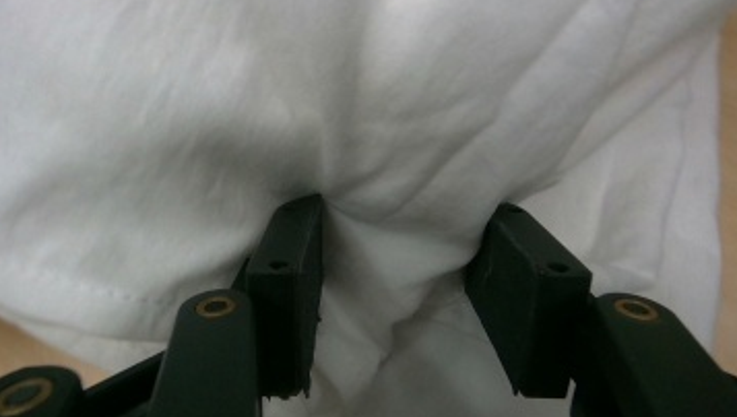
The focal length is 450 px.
What is the distance between the camera and the white cloth @ 329,100?
A. 18.5 cm
B. 39.2 cm
C. 8.8 cm
D. 82.9 cm
C
Q: distance between the surface at 465,56 and the white cloth @ 329,100?
2.7 cm
Estimate depth: the surface at 116,11.
A. 38.9 cm
B. 4.1 cm
C. 8.6 cm
D. 18.3 cm
C
For the log: distance between the surface at 347,147 and the surface at 645,316?
A. 5.9 cm
B. 0.6 cm
C. 2.8 cm
D. 1.3 cm
A
What's the depth of the surface at 465,56 in this frame?
A. 4.9 cm
B. 8.4 cm
B
which one is more distant the surface at 403,188 or the surface at 645,316
A. the surface at 403,188
B. the surface at 645,316
A
